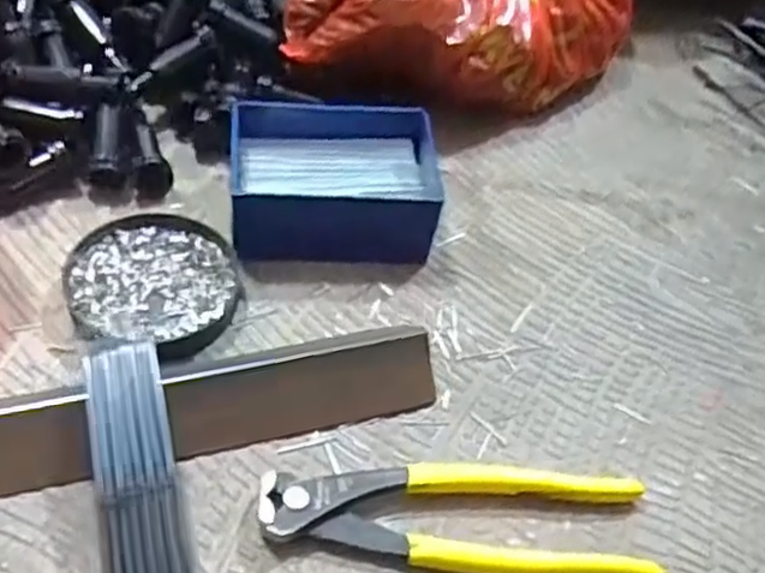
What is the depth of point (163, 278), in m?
0.388
